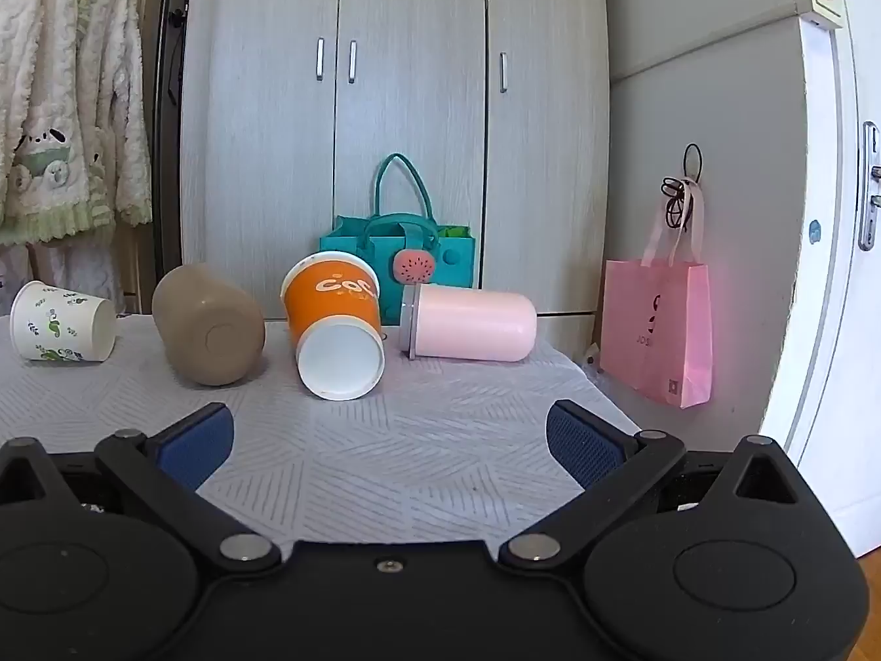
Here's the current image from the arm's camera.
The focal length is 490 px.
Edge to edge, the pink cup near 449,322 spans 6 centimetres.
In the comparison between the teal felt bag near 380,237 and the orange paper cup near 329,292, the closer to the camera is the orange paper cup.
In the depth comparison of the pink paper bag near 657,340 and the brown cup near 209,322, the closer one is the brown cup.
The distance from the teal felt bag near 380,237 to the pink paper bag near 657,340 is 57 centimetres.
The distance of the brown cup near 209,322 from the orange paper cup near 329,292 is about 9 centimetres.
